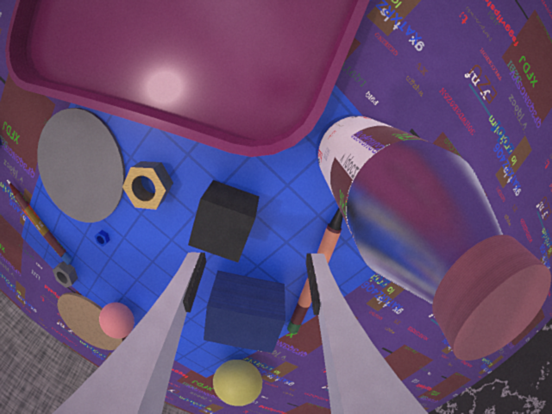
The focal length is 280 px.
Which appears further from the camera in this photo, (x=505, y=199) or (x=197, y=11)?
(x=505, y=199)

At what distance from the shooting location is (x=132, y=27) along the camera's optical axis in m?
0.15

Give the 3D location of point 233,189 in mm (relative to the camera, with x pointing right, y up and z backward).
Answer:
(-31, 13, -201)

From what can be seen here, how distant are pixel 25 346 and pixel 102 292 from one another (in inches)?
14.50

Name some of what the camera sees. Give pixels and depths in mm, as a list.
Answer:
- marker (325, 248): 213 mm
- block (245, 312): 199 mm
- coaster (81, 165): 193 mm
- nut (141, 191): 199 mm
- cube (223, 221): 175 mm
- ball (116, 320): 231 mm

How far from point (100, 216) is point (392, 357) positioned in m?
0.37

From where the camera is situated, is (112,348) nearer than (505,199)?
No

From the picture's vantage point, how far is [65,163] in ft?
0.63

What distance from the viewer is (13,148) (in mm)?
189

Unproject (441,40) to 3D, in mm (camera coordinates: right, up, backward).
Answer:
(124, 125, -156)

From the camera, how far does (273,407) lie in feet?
1.16

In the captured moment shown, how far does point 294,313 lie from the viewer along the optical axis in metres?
0.25

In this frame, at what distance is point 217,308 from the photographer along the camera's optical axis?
0.20 meters

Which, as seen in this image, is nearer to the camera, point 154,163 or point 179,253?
point 154,163

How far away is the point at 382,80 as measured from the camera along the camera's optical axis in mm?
172

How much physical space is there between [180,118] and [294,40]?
9.4 centimetres

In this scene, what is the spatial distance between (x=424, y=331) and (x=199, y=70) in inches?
13.95

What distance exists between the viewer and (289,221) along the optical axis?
8.50 inches
